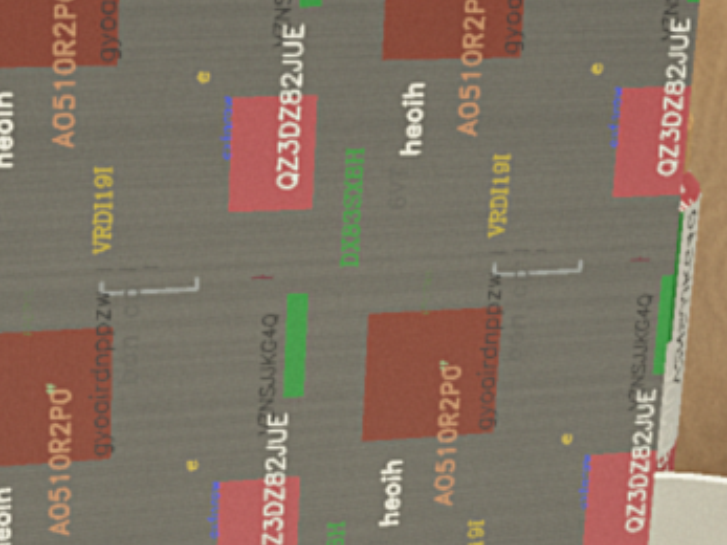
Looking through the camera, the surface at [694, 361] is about 31.6 inches away.
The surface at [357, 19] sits 18.0 inches from the camera.
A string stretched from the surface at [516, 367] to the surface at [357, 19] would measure 2.8 inches.
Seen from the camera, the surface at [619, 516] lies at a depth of 19.8 inches.
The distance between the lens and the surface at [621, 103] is 18.7 inches.
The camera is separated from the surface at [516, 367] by 19.2 inches.
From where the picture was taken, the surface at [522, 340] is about 19.1 inches away.
